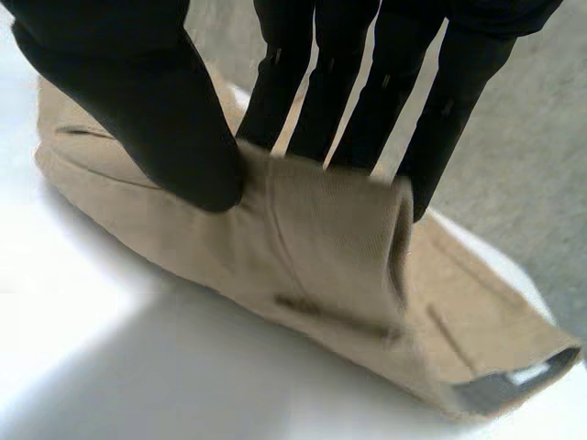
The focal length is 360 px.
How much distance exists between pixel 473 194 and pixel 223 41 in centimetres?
46.8

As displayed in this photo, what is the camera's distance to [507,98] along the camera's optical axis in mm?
500

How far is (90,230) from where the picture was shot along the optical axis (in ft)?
0.744

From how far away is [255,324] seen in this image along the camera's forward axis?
241 millimetres

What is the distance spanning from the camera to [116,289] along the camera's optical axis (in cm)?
21.2

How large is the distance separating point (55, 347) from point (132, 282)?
5.2cm

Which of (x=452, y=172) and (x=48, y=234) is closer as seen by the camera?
(x=48, y=234)

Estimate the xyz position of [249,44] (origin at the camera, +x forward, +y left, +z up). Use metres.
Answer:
(0.571, 0.064, 0.274)

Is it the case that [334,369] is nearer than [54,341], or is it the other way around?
[54,341]

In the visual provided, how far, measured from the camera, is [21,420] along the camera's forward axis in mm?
156

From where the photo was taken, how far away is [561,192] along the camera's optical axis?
20.61 inches

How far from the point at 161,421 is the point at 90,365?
4.6 cm

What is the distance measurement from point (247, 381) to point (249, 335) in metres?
0.029

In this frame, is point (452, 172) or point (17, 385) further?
point (452, 172)

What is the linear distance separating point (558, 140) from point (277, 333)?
0.495 m

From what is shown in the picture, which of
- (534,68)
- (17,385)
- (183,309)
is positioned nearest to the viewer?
(17,385)

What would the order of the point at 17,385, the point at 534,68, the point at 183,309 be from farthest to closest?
the point at 534,68
the point at 183,309
the point at 17,385

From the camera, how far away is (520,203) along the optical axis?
0.548 metres

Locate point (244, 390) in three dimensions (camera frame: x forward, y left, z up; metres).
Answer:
(0.209, 0.027, -0.101)

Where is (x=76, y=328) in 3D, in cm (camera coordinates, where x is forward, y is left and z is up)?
(18.8, 11.2, -5.9)

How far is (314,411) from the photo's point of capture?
0.726ft

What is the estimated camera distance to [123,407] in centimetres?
17.5

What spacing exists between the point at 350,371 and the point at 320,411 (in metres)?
0.040
